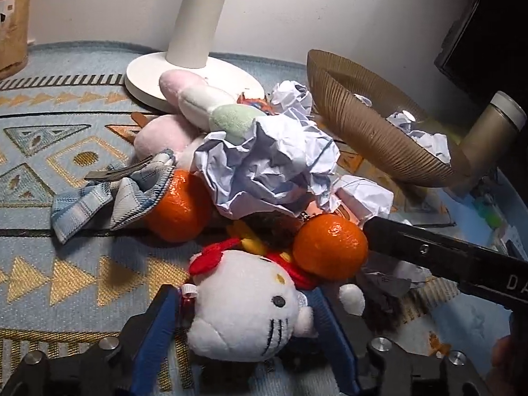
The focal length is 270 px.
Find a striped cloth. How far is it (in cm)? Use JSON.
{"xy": [135, 187], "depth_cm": 12.4}
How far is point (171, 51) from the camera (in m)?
0.268
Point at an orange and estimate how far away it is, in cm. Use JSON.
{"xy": [329, 246], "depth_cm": 12.2}
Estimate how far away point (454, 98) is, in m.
0.482
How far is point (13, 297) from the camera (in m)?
0.099
